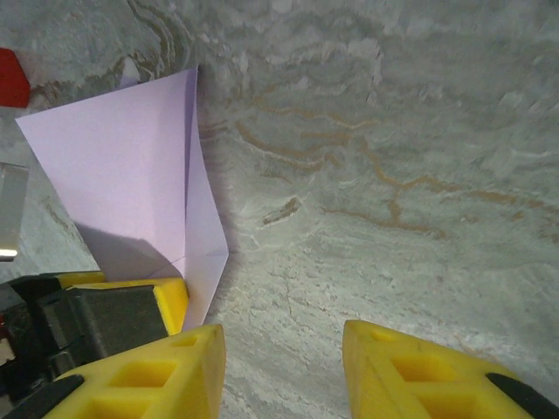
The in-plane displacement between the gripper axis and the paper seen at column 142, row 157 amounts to 0.078 m left and 0.017 m up.
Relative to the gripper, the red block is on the left.
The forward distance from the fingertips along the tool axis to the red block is 0.289 m.
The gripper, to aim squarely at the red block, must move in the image up.
